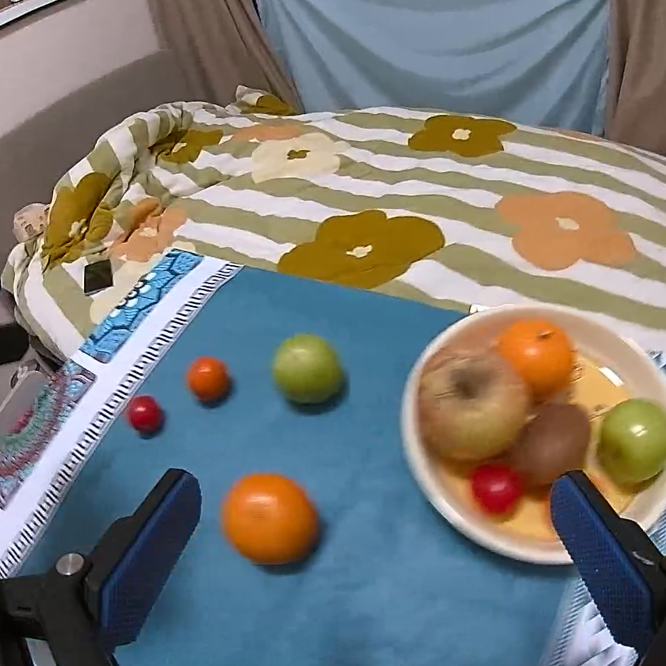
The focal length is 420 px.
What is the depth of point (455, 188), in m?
0.83
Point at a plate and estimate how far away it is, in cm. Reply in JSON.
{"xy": [614, 372], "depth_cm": 29.1}
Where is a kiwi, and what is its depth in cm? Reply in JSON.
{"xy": [554, 443], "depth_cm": 22.3}
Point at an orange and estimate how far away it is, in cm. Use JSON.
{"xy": [268, 516], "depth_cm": 22.2}
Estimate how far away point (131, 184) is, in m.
0.94
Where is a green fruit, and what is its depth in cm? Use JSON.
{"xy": [309, 375], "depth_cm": 29.2}
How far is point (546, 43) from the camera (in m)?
1.01
